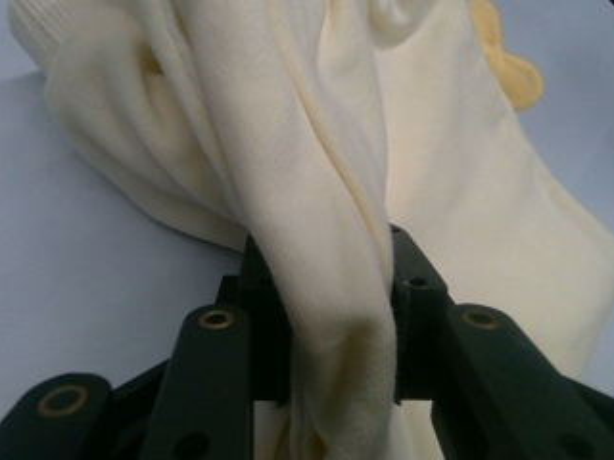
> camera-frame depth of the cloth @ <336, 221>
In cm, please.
7.3 cm
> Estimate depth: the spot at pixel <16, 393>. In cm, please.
8.7 cm
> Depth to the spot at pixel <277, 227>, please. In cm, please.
6.9 cm
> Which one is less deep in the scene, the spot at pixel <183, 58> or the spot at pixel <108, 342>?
the spot at pixel <183, 58>
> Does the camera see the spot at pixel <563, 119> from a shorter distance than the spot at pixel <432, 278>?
no
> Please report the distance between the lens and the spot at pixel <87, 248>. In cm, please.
10.5 cm
